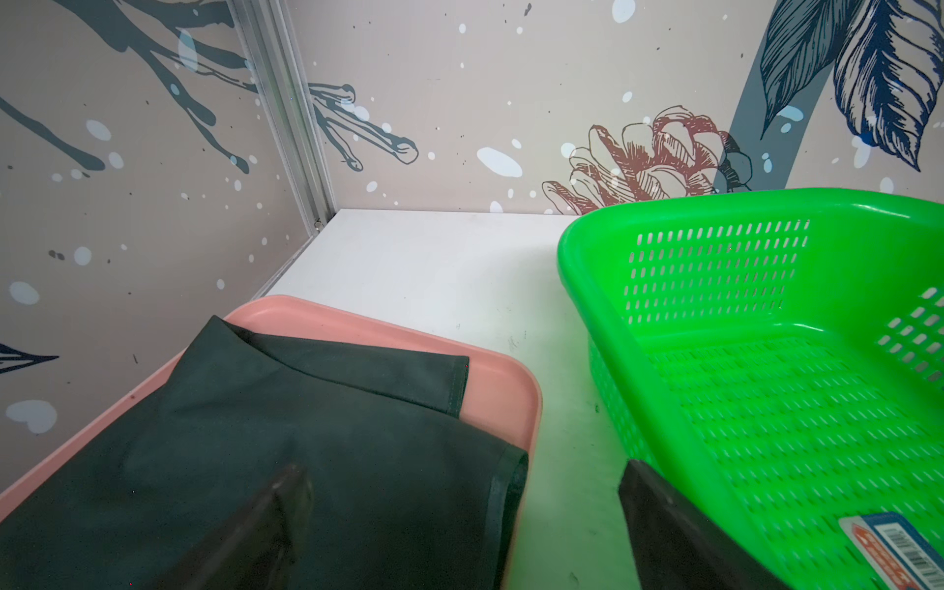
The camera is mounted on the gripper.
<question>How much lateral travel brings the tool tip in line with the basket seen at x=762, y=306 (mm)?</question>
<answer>232 mm right, approximately.</answer>
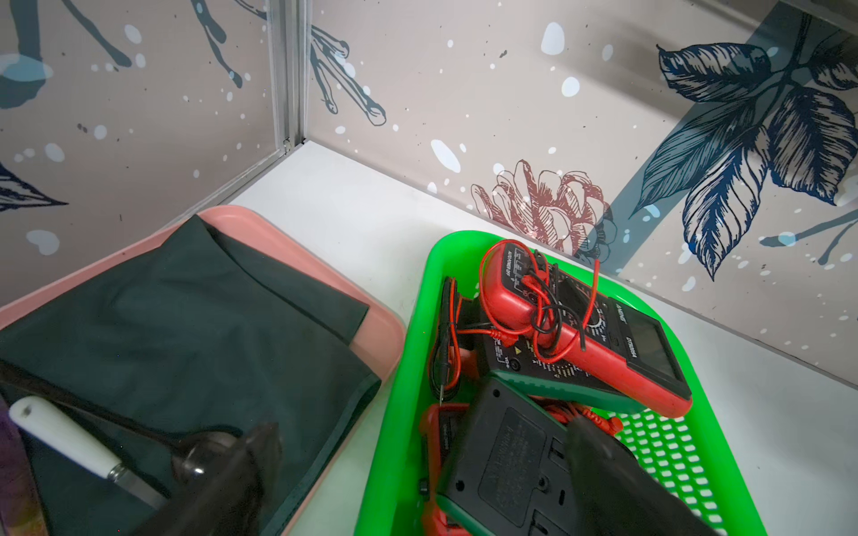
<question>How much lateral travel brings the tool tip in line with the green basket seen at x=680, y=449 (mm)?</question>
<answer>217 mm right, approximately.</answer>
